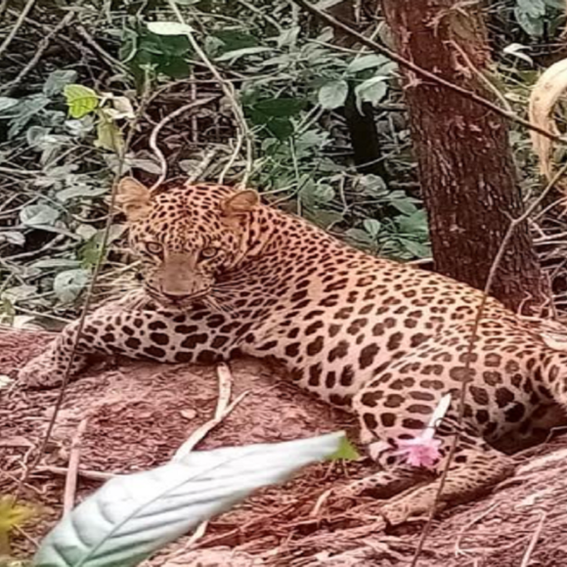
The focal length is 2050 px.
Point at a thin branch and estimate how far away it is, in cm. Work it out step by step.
Position in the image: (84, 308)
Endpoints: (21, 484), (144, 105)
Span in the image = √((144 − 21)² + (484 − 105)²) = 398 px
Real span ≈ 58.8 cm
Distance from the camera = focal length × real span ÷ span in the image = 2050 × 58.8 ÷ 398 = 302.9 cm
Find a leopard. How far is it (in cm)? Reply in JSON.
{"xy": [376, 348], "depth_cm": 366.9}
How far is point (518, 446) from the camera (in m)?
3.45
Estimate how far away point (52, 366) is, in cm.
378.2
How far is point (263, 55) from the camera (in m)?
4.68
